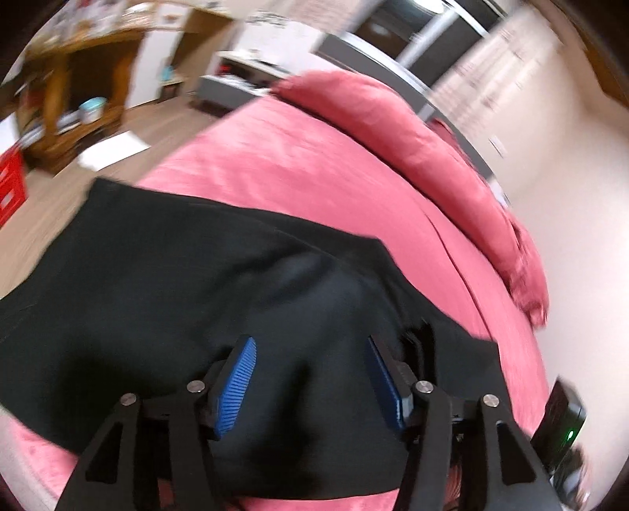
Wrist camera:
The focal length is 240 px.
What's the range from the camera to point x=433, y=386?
7.3 centimeters
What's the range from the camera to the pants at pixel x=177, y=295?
13.7 centimeters
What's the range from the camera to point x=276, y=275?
18.7 centimeters
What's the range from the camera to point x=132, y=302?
11.7 centimeters
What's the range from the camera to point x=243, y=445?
10.8 centimeters
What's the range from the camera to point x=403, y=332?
22.6 centimeters
